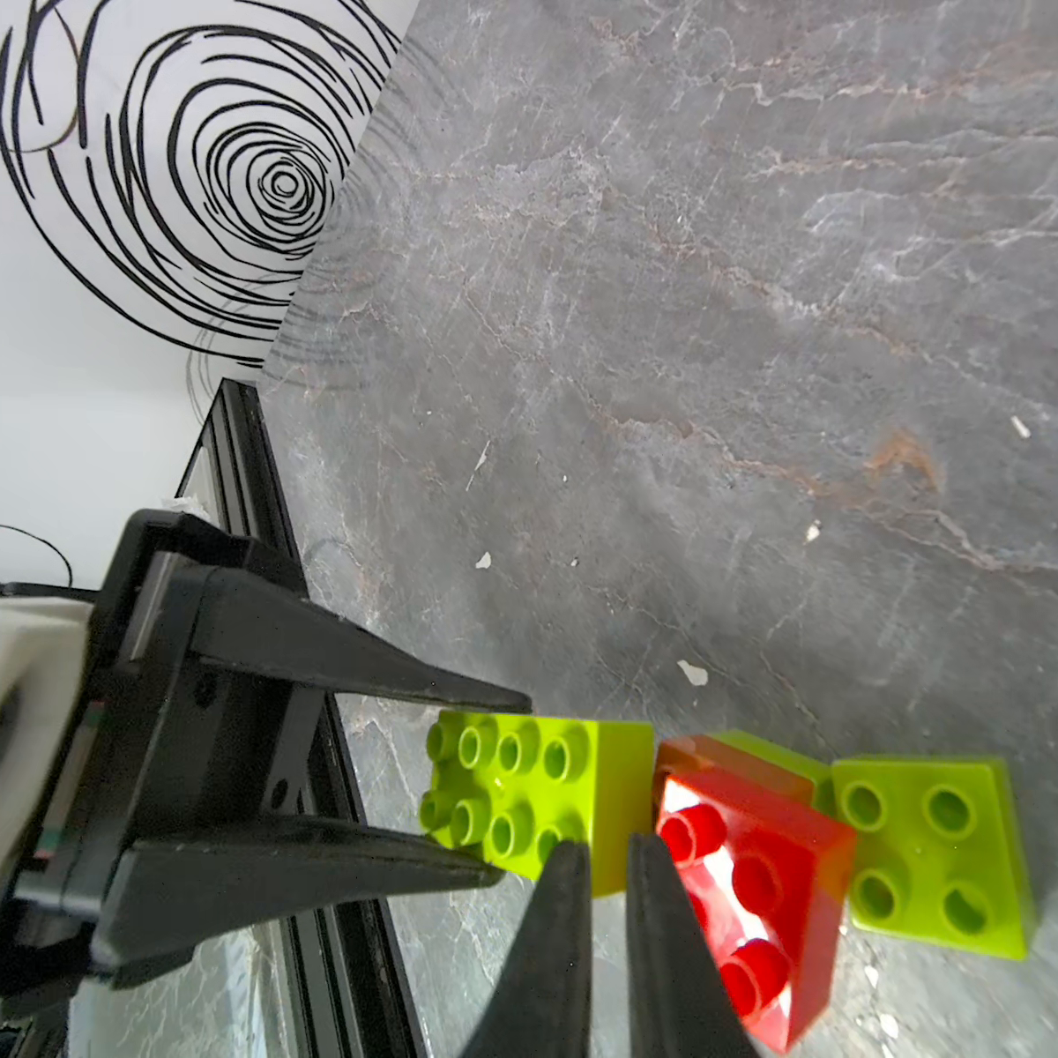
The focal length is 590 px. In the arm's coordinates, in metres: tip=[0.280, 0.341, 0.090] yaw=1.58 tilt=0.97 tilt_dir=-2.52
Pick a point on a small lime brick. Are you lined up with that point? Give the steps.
Small lime brick: at (934, 851)
Where the gripper would land, going straight down: (691, 840)
Error right in the picture ≈ 0.034 m
Error up in the picture ≈ -0.002 m
Picture right, in the arm's axes = (cos(yaw), sin(yaw)) = (cos(1.58), sin(1.58)) = (-0.009, 1.000)
Picture up, in the arm's axes = (-sin(yaw), cos(yaw)) = (-1.000, -0.009)
Move = error right × picture right + error up × picture up = 0.034 × (-0.009, 1.000) + (-0.002) × (-1.000, -0.009) = (0.002, 0.034) m
Goal = tip + move = (0.280, 0.341) + (0.002, 0.034) = (0.282, 0.375) m
Distance to move = √(0.002² + 0.034²) = 0.034 m
Lined up (within 0.02 m)? 0.034 ≥ 0.02, so no
